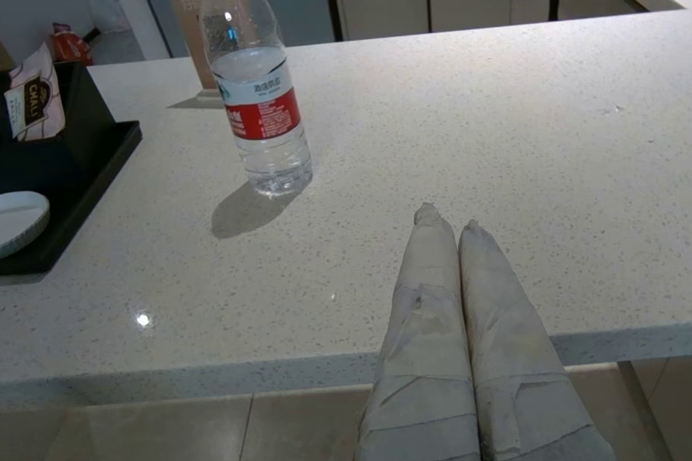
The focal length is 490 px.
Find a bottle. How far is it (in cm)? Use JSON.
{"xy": [258, 97], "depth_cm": 40.4}
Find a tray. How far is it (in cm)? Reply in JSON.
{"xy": [44, 196], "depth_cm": 48.1}
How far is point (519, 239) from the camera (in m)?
0.399
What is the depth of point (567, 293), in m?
0.355
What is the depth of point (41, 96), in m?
0.457
